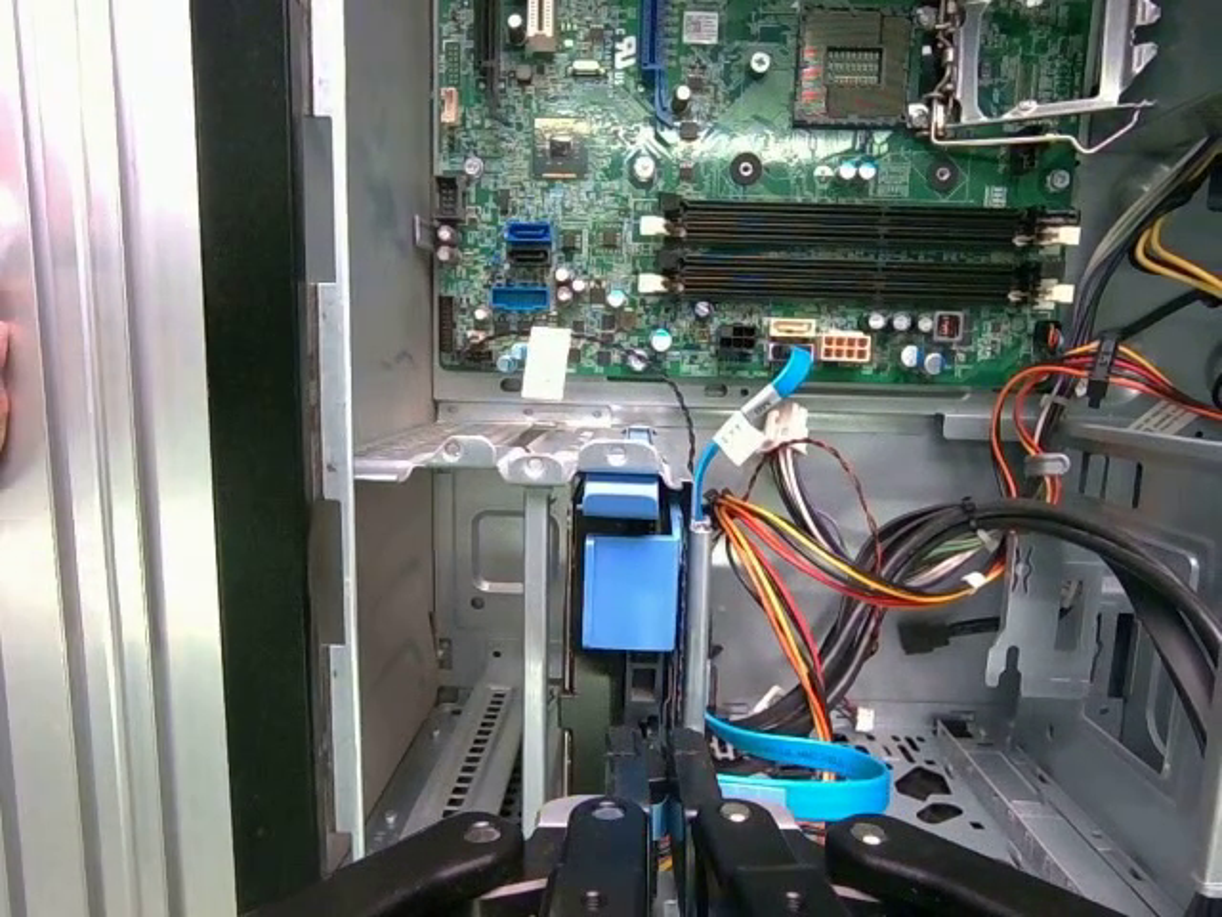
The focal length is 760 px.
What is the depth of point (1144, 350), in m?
0.303
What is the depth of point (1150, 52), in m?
0.252
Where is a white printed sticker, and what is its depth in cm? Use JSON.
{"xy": [548, 342], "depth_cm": 24.4}
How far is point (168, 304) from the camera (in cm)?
32.4
